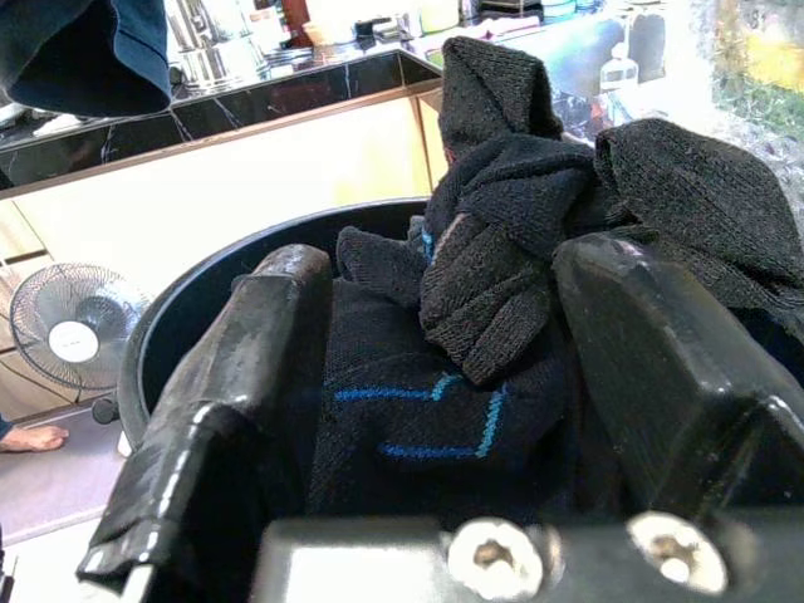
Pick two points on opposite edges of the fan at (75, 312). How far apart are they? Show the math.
True size ≈ 23.9 cm
Opposite edges: (49, 377), (94, 265)
Size in pixels = √((94 − 49)² + (377 − 265)²) = 121 px
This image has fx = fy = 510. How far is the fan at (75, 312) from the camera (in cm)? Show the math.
Depth = focal length × true size ÷ size in pixels = 510 × 23.9 ÷ 121 = 100.7 cm
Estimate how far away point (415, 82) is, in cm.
91.7
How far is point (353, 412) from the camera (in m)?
0.13
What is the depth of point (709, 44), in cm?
16.2
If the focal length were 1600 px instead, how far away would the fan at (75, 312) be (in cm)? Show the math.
Depth = focal length × true size ÷ size in pixels = 1600 × 23.9 ÷ 121 = 316.0 cm
